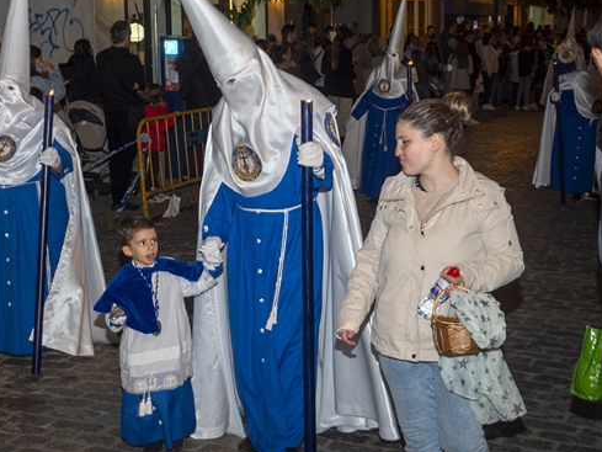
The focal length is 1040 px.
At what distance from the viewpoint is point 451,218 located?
4.09 m

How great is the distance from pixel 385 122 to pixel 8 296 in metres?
6.42

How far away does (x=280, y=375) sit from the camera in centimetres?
519

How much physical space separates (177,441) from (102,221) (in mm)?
6358

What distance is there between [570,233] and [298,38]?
905cm

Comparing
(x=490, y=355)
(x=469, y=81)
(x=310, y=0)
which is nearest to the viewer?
(x=490, y=355)

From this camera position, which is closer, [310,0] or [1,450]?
[1,450]

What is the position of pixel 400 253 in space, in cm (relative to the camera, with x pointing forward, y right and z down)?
(412, 39, 11)

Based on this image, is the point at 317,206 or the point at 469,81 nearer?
the point at 317,206

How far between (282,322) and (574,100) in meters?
8.81

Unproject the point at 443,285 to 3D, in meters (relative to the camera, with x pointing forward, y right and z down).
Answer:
(3.95, 0.54, 0.22)

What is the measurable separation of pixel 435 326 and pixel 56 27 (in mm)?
15096

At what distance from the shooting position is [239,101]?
5137 millimetres

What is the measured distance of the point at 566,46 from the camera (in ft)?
45.9

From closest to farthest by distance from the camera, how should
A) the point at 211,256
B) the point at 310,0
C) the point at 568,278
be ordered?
the point at 211,256
the point at 568,278
the point at 310,0

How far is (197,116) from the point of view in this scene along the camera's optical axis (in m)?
14.2

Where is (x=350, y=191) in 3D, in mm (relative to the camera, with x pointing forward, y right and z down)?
(5413, 256, -179)

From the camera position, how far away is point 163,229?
1149 centimetres

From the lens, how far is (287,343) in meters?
5.19

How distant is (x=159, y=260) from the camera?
536 cm

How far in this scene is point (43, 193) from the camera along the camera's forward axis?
6.64 meters

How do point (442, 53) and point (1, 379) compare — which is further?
point (442, 53)

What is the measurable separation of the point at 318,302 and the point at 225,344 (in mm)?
582
